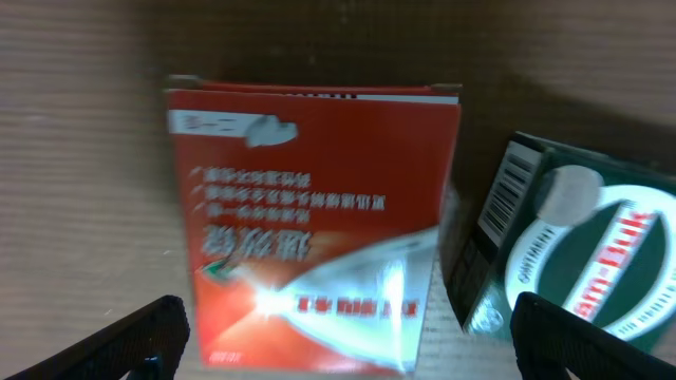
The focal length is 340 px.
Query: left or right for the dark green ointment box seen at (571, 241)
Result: right
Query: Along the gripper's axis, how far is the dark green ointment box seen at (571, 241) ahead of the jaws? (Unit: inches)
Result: Something like 0.3 in.
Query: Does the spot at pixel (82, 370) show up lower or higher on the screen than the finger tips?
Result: In the picture, the spot at pixel (82, 370) appears lower than the finger tips.
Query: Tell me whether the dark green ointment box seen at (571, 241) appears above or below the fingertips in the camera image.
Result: The dark green ointment box seen at (571, 241) appears above the fingertips in the camera image.
